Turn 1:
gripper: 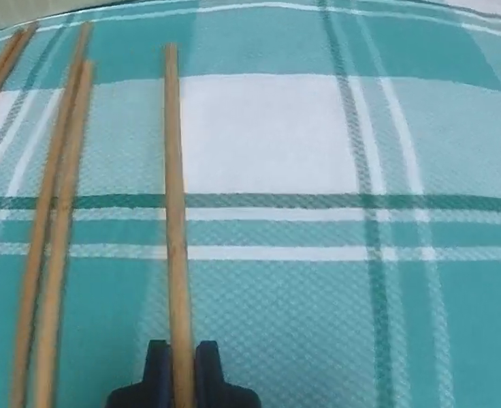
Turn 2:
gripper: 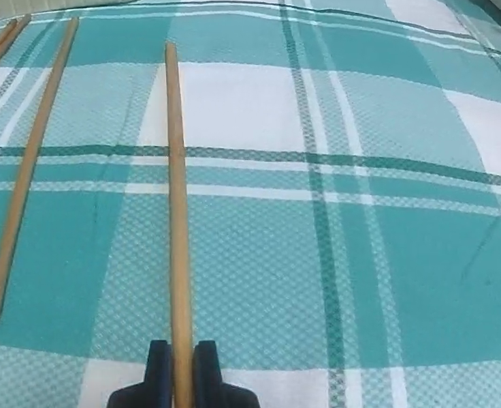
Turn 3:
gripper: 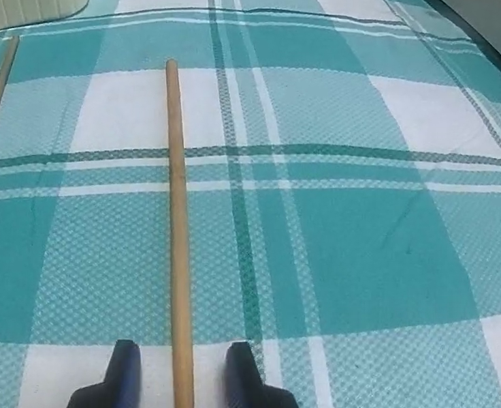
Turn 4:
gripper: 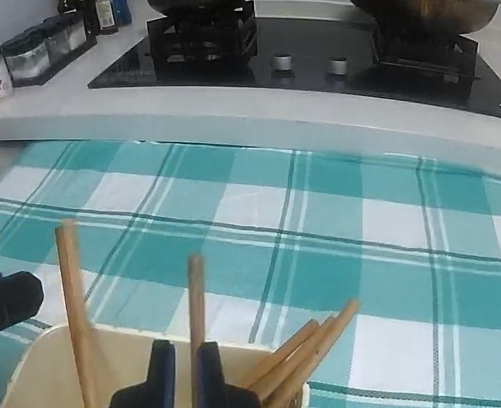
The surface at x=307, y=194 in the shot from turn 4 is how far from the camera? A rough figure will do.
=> 50 cm
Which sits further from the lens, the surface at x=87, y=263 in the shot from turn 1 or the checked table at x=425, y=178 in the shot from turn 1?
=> the checked table at x=425, y=178 in the shot from turn 1
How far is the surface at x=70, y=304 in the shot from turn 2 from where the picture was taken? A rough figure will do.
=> 13 cm
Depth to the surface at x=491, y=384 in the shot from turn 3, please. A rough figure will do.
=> 13 cm
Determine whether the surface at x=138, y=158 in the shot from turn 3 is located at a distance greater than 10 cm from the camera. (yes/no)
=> yes
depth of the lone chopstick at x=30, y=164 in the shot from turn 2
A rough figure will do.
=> 17 cm
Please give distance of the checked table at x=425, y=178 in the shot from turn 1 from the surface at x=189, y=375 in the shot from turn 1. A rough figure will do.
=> 12 cm
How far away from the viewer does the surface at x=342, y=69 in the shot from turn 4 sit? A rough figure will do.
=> 63 cm
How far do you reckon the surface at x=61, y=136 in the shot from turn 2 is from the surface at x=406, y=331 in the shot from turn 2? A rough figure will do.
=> 17 cm
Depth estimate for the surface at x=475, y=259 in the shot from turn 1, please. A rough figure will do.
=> 14 cm
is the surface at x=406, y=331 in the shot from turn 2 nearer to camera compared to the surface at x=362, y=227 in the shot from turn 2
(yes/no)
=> yes
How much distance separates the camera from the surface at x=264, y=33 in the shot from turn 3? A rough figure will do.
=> 29 cm
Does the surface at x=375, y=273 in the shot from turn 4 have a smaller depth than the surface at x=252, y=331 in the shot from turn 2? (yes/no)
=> no
